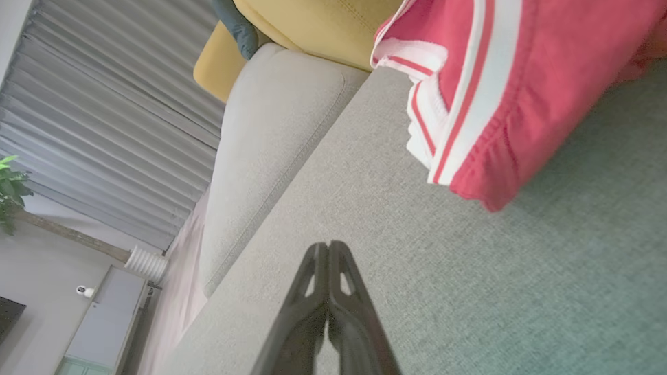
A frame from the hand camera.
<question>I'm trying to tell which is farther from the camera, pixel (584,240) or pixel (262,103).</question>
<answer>pixel (262,103)</answer>
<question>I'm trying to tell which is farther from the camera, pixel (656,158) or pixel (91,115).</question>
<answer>pixel (91,115)</answer>
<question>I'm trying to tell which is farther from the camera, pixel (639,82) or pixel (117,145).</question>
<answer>pixel (117,145)</answer>
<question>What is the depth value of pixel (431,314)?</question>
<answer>around 0.154 m</answer>
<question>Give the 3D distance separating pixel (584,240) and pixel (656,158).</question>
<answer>around 0.037 m</answer>
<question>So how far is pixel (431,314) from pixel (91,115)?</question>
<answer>around 4.075 m</answer>
